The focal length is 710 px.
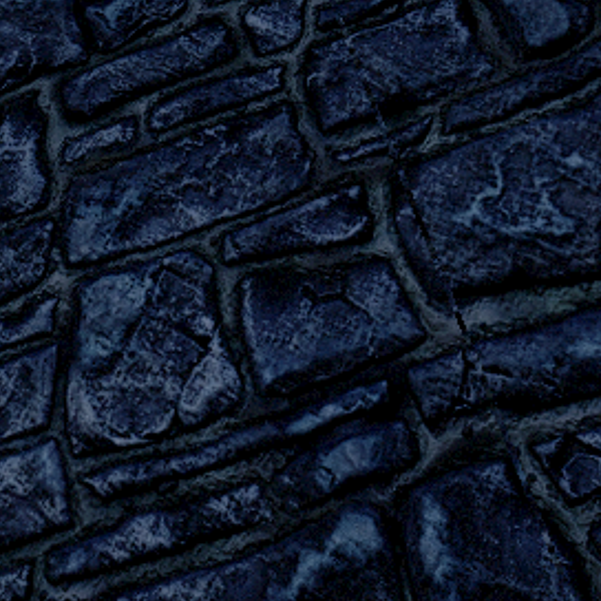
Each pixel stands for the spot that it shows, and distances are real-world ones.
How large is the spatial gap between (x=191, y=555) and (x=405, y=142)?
189cm

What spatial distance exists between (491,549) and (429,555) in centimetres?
21

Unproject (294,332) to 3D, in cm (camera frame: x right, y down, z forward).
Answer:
(-2, 12, 293)

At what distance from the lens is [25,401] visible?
3.17 m

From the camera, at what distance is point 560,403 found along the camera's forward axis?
256cm

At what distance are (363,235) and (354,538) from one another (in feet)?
3.88

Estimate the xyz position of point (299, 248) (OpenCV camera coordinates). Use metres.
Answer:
(0.00, -0.24, 3.05)

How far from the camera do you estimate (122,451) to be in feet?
9.73

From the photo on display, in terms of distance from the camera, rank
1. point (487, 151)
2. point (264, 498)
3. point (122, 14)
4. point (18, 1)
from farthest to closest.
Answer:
point (18, 1)
point (122, 14)
point (487, 151)
point (264, 498)

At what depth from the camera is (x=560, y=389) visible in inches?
101

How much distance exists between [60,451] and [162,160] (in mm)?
1380

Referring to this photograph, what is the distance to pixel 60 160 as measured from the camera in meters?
3.57

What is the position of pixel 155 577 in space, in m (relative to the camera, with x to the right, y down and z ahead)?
(-0.53, 1.01, 2.77)

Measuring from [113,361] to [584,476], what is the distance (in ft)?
6.31

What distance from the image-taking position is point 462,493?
101 inches

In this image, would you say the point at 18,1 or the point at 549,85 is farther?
the point at 18,1

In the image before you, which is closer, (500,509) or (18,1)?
(500,509)

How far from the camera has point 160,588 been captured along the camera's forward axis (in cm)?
275

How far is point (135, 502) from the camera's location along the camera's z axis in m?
2.88

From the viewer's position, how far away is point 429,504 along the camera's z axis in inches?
102

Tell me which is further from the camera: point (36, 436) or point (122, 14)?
point (122, 14)

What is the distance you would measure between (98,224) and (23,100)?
3.20ft

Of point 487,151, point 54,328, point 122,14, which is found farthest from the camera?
point 122,14
